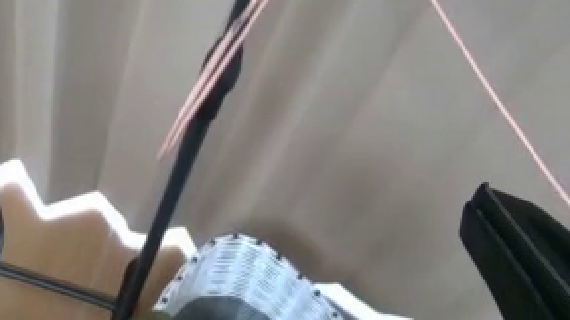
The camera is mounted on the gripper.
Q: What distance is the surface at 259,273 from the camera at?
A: Approximately 95.1 cm.
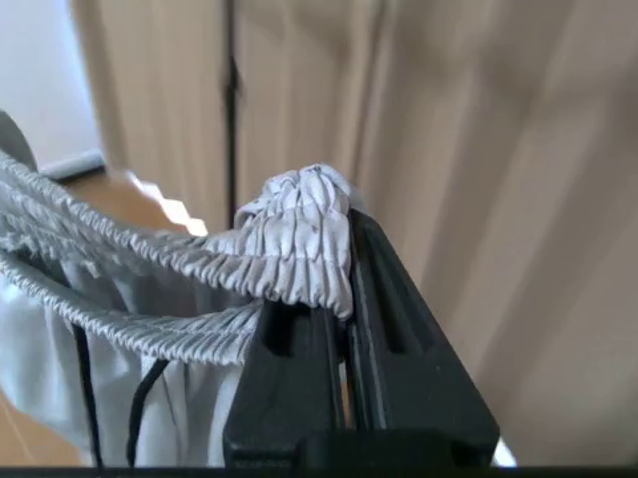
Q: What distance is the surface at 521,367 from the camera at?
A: Approximately 90.4 cm.
